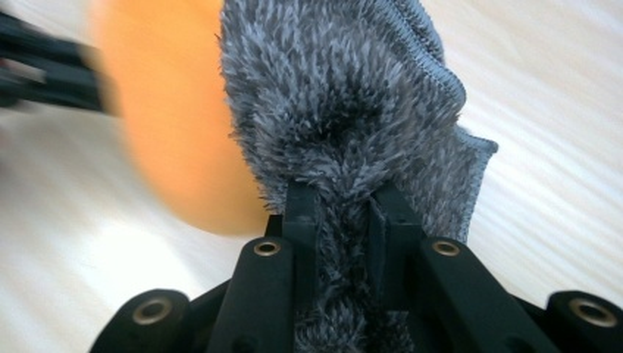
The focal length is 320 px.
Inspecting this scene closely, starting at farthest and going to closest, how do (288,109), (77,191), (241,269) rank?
(77,191)
(288,109)
(241,269)

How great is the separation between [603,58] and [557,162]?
0.09 m

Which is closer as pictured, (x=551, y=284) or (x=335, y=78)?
(x=335, y=78)

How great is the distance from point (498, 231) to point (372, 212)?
0.515 feet

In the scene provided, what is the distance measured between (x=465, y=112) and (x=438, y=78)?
14.7cm

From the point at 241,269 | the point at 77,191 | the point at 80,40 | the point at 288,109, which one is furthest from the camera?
the point at 80,40

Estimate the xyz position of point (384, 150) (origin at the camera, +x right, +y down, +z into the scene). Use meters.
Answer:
(0.020, -0.007, 0.088)

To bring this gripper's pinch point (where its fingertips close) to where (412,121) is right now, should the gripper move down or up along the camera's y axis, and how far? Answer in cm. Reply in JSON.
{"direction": "up", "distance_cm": 2.2}

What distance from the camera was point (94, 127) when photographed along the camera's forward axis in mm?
234

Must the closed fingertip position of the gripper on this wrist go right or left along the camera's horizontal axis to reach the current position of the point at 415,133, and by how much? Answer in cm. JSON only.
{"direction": "right", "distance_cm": 2.2}

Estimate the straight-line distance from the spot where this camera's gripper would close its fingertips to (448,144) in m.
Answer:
0.04

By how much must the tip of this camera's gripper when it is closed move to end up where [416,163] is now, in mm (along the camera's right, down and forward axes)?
(25, -10, -10)

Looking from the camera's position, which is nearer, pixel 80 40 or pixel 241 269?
pixel 241 269

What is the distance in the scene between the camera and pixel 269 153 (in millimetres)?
89

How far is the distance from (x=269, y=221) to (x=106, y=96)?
0.13m

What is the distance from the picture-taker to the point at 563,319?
54mm

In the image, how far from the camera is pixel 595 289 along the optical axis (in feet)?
0.62

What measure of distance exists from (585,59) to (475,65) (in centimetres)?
8.0

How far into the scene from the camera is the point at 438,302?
0.192 ft

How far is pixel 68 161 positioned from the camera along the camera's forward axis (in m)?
0.23

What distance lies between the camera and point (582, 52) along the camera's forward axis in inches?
9.24

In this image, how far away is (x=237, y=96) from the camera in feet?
0.29

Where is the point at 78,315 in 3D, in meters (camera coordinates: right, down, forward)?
(-0.145, 0.087, 0.198)

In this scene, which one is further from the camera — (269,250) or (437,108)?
(437,108)

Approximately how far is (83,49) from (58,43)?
11 millimetres

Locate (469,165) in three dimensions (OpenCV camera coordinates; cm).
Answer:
(6.2, -0.4, 12.5)

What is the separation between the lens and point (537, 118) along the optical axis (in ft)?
0.73
